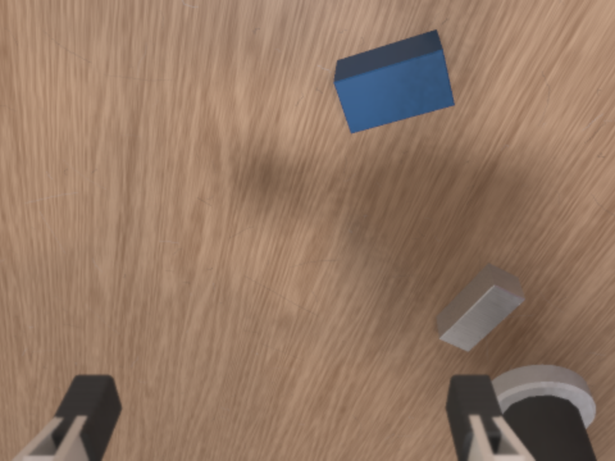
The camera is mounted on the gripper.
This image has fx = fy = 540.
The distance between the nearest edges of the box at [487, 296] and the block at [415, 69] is 13.9 cm.
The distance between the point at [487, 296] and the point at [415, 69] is 17.3 cm.
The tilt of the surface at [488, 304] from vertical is 89°.
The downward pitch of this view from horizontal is 53°.
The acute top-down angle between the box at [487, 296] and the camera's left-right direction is 63°.
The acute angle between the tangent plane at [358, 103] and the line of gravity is 90°.
